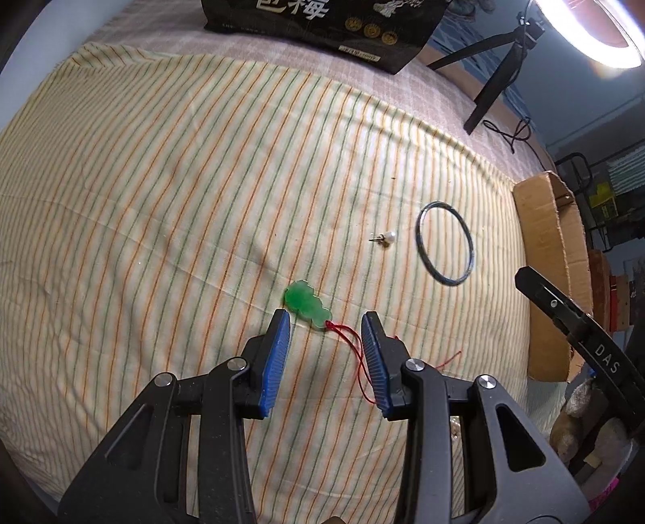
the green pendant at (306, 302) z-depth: 14.1 cm
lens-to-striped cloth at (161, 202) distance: 12.2 cm
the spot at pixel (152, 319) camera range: 10.8 cm
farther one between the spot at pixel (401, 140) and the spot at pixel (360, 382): The spot at pixel (401, 140)
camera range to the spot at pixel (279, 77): 16.7 cm
